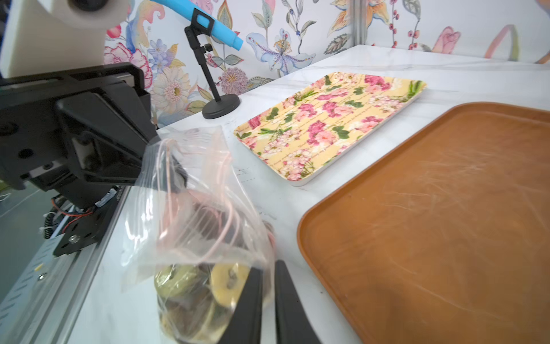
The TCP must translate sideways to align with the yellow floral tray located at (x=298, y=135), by 2 inches right.
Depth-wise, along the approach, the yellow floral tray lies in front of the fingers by 10 inches.
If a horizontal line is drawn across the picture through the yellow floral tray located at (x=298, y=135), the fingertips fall below it.
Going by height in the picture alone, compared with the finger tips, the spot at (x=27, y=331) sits lower.
